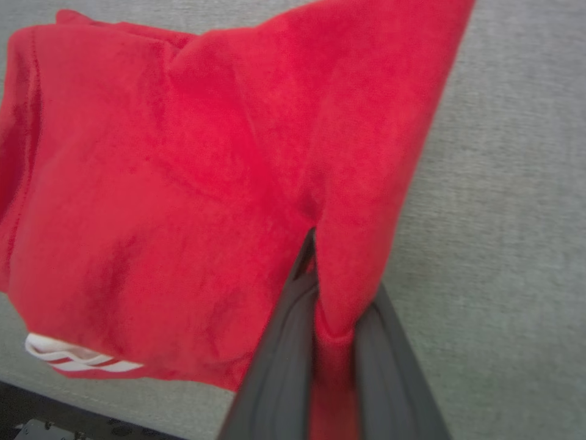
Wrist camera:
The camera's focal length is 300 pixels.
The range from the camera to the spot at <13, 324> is 7 inches.
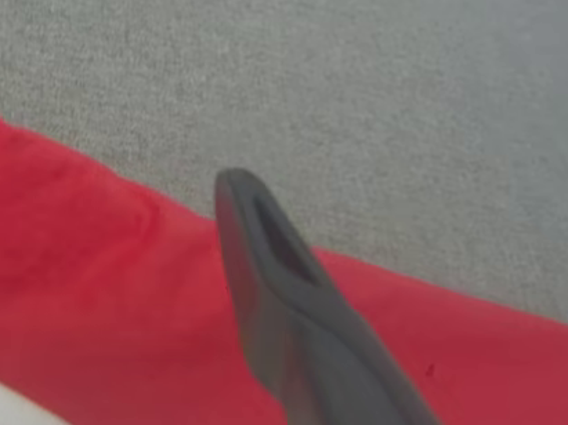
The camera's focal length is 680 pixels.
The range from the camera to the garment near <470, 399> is 10 inches.
